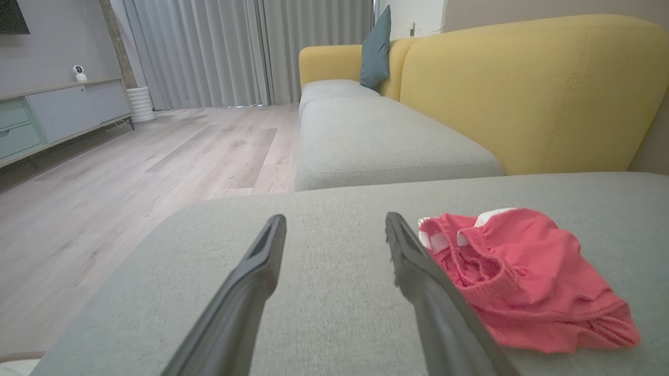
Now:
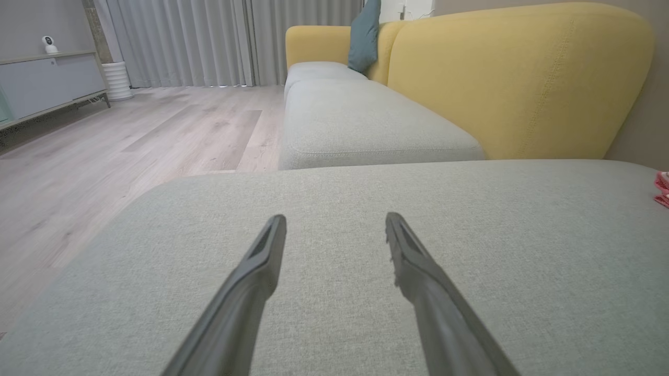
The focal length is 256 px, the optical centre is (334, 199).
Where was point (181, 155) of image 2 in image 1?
[200, 174]
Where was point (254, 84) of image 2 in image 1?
[269, 103]
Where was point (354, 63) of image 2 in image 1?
[366, 80]
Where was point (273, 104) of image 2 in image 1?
[288, 122]
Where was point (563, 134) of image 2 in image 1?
[583, 147]
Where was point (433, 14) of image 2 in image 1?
[443, 30]
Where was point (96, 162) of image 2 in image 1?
[122, 183]
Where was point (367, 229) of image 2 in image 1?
[386, 252]
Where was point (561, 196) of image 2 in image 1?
[585, 214]
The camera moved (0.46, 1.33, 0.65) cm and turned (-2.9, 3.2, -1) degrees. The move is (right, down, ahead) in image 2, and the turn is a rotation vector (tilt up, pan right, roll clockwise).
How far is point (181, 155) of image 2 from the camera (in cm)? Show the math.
Same point in image 1: (200, 174)
Lens distortion: small
Corrected for the turn = (200, 174) rotated by (2.9, -3.2, 1) degrees = (181, 157)
Disparity in y = 157 - 155 = 2 px, too small to triangulate
Estimated depth ≈ 142.6 cm
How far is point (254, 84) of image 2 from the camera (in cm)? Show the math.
Same point in image 1: (269, 103)
Lens distortion: small
Corrected for the turn = (269, 103) rotated by (2.9, -3.2, 1) degrees = (254, 85)
Disparity in y = 85 - 84 = 1 px, too small to triangulate
Estimated depth ≈ 337.8 cm
